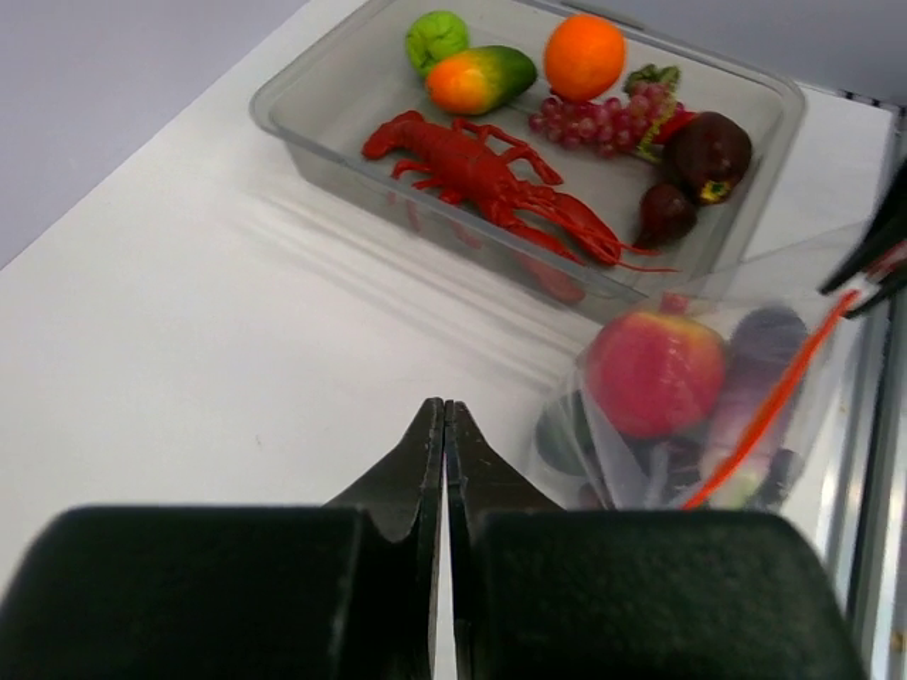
1. Teleop here, how wide is the red fruit near 654,361 so I can set the jaws?
I'd estimate 0.073 meters.
2. So how far is the red fruit near 654,361 from the purple eggplant near 751,360?
About 0.049 meters, straight-line.
